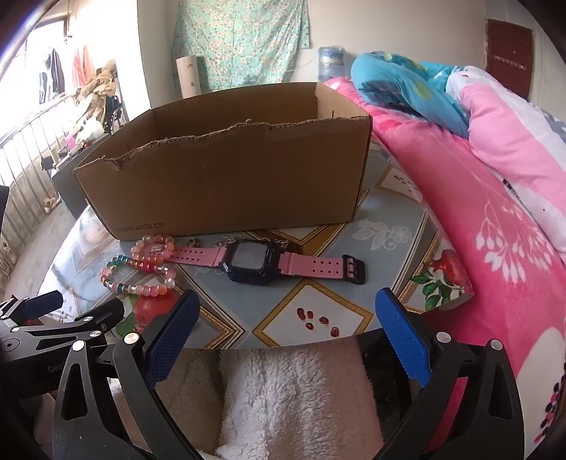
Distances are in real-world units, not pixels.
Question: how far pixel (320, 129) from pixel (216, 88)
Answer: 2189 mm

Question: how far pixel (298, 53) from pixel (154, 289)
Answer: 2251 mm

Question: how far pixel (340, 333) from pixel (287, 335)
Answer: 42 mm

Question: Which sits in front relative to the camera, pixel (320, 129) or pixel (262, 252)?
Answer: pixel (320, 129)

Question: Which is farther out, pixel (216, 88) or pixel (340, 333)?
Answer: pixel (216, 88)

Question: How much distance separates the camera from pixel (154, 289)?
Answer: 173 mm

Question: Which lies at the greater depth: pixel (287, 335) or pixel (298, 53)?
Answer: pixel (298, 53)

